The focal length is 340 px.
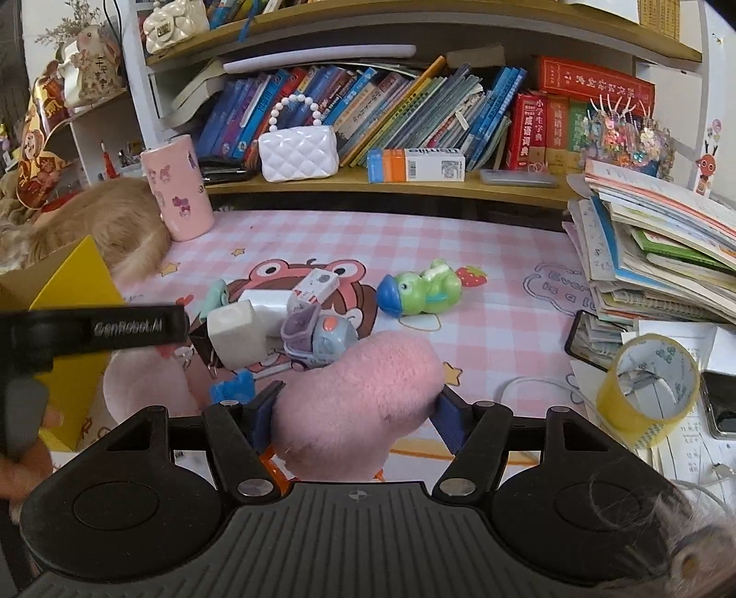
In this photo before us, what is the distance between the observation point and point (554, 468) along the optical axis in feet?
0.186

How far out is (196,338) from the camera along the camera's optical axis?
0.271 m

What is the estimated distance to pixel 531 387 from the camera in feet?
0.804

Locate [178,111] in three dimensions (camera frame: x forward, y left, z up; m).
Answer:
(0.507, 0.335, 0.366)

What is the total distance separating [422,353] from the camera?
12.0 cm

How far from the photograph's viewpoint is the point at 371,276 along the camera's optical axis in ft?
1.244

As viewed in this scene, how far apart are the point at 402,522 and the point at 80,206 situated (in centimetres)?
68.6

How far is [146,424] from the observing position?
7.4 cm

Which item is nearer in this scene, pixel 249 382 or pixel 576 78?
pixel 249 382

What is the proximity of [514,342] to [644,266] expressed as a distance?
14.2 cm

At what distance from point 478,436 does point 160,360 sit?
8.62 inches

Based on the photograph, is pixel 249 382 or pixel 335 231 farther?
pixel 335 231

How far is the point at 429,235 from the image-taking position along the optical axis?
436 mm

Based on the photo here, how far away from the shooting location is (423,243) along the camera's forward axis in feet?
1.385

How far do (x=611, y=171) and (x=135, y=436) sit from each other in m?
0.451

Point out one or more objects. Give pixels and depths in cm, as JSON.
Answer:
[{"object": "pink plush slipper", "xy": [359, 400], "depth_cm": 10.6}]

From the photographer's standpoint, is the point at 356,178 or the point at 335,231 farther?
the point at 356,178

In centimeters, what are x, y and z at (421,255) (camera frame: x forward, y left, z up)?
(40.1, -7.7, 5.9)
